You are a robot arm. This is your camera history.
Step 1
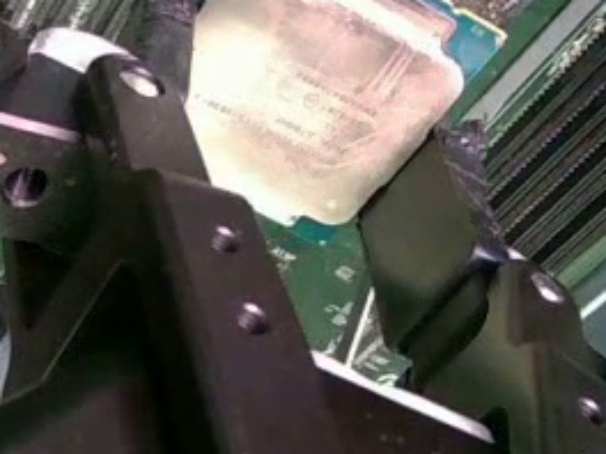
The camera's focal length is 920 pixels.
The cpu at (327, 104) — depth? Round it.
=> approximately 14 centimeters
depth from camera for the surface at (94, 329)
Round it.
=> approximately 9 centimeters
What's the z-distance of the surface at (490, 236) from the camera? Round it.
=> approximately 13 centimeters
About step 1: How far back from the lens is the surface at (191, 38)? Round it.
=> approximately 13 centimeters
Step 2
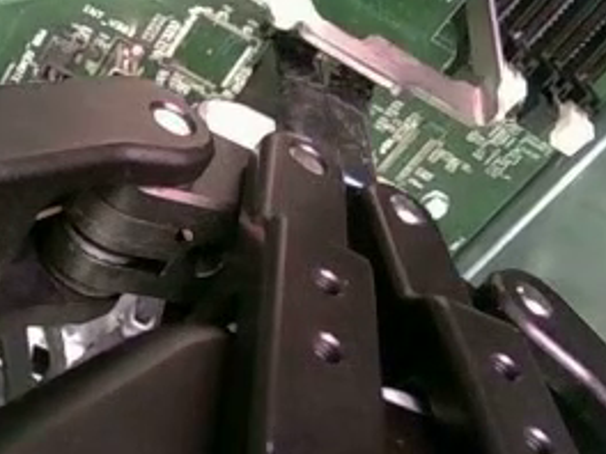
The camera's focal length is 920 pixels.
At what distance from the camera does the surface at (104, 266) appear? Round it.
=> approximately 11 centimeters
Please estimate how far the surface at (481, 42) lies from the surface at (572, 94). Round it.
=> approximately 3 centimeters
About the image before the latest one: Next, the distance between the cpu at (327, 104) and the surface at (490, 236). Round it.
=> approximately 3 centimeters
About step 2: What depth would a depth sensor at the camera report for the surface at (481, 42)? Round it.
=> approximately 20 centimeters
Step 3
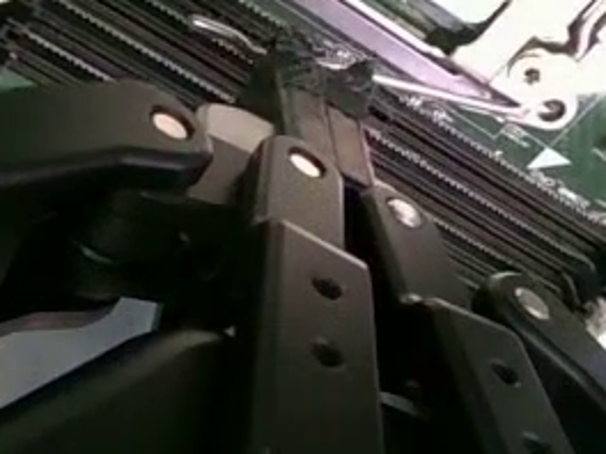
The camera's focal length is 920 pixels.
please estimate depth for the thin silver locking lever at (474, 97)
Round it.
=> approximately 18 centimeters
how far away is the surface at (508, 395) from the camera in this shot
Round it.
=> approximately 9 centimeters
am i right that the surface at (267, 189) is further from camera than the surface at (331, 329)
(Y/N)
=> Y
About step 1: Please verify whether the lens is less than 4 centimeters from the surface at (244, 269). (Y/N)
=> N
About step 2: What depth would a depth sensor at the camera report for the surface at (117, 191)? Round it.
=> approximately 11 centimeters
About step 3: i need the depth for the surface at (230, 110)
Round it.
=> approximately 13 centimeters
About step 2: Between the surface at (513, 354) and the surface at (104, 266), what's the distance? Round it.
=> approximately 5 centimeters
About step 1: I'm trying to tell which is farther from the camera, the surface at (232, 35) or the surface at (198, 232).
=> the surface at (232, 35)
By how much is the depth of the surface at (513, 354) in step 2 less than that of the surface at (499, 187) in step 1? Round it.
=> 12 centimeters
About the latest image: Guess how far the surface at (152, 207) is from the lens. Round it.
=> approximately 11 centimeters
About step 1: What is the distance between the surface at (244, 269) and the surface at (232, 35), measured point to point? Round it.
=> approximately 6 centimeters
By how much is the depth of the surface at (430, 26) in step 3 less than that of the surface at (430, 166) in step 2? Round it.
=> 6 centimeters
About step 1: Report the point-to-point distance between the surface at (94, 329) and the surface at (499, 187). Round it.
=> approximately 15 centimeters
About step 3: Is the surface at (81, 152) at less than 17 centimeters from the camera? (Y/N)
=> Y
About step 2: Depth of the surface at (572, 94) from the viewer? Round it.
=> approximately 21 centimeters
